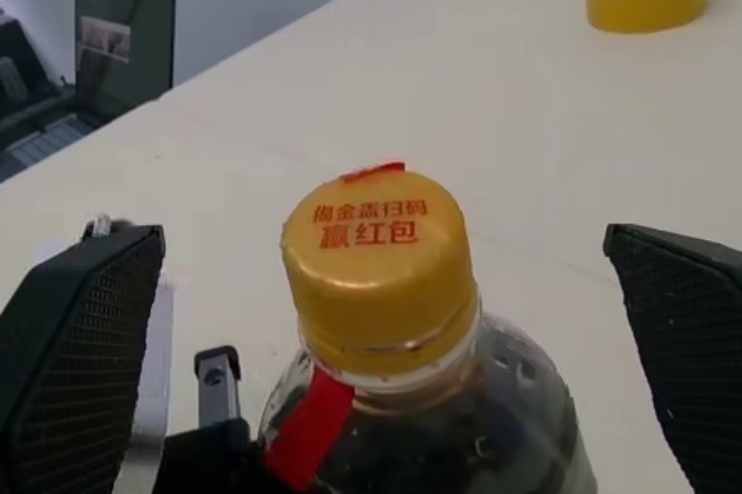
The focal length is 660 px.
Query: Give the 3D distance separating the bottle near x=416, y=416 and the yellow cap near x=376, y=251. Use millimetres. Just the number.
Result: 33
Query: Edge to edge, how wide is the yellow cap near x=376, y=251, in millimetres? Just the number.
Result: 26
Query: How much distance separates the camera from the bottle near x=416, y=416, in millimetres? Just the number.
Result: 104
